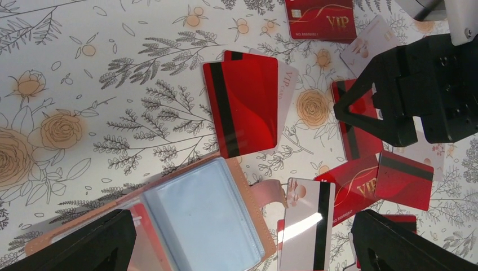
[request] Suppose the image is mirrored top-to-bottom; is the pale VIP card at pixel (375, 40) then positioned lower in it than the tucked red card at pixel (405, 175)?
[A] yes [B] no
[reply] A
[request] Is the claim 'the pale VIP card at pixel (375, 40) is not on the left side of the photo' correct?
[A] yes [B] no
[reply] A
[request] To get the tucked red card at pixel (405, 175) out of the picture by the shortest sideways route, do I slide it right or left?
[A] right [B] left
[reply] A
[request] Which side border of the image, left or right, has less space between it and the pale VIP card at pixel (375, 40)?
[A] left [B] right
[reply] B
